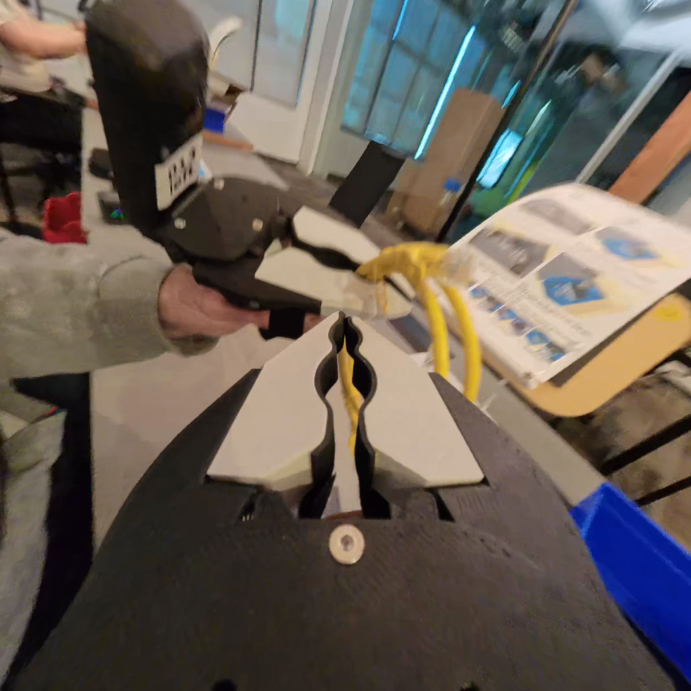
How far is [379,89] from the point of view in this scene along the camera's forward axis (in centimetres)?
498.6

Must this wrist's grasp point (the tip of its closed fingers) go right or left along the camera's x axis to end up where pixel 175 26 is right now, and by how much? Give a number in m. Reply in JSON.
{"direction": "left", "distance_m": 0.061}

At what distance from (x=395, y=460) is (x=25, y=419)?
391 mm

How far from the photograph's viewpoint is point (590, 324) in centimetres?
41.4

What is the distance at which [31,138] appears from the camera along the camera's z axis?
1.511 m

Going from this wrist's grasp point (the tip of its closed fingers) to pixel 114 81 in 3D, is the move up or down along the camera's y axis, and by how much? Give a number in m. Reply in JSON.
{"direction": "up", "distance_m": 0.082}

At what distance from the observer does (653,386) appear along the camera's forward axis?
307.1 cm

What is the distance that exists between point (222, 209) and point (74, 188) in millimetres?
2667

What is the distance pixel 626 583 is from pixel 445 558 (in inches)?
23.00

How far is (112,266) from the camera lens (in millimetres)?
223

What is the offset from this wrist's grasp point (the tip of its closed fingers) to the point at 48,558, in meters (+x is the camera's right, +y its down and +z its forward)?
(-0.254, 0.197, 0.095)

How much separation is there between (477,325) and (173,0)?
18.08 inches

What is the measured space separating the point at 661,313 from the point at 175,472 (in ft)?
1.884

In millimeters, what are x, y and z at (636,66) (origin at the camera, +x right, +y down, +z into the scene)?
(2936, -2820, 2926)

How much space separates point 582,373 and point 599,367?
0.073 ft

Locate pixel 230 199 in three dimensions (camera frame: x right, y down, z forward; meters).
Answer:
(-0.070, -0.089, 0.177)

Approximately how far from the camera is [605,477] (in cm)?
168.9

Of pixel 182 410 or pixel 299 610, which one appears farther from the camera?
pixel 182 410

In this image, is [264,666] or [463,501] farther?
[463,501]

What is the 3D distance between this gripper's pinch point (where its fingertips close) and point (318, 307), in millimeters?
18

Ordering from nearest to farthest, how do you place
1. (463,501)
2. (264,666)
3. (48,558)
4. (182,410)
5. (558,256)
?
1. (264,666)
2. (463,501)
3. (48,558)
4. (182,410)
5. (558,256)

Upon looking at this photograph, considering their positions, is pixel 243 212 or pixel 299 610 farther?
pixel 243 212

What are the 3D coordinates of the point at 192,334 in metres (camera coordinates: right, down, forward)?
(-0.128, -0.009, 0.243)

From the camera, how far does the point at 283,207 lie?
0.186 metres

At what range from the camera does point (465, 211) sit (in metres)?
4.482

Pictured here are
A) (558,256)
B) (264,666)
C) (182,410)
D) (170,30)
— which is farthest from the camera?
(558,256)

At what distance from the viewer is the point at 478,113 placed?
10.347ft
